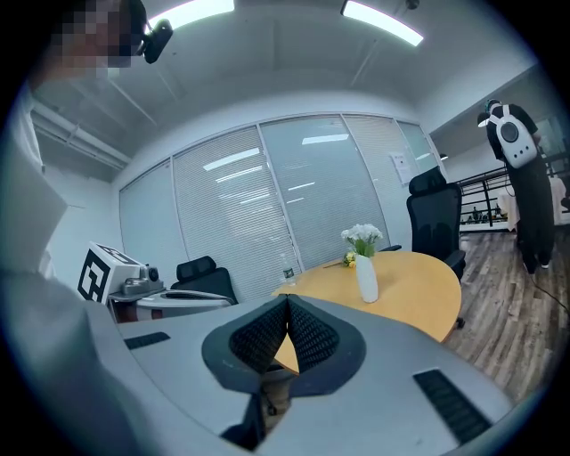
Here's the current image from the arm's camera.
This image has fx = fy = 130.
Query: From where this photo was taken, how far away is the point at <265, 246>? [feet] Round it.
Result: Approx. 4 ft.
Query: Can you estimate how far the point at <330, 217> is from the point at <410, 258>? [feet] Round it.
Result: Approx. 3 ft.
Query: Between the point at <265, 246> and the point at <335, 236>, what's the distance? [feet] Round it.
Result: Approx. 2 ft.
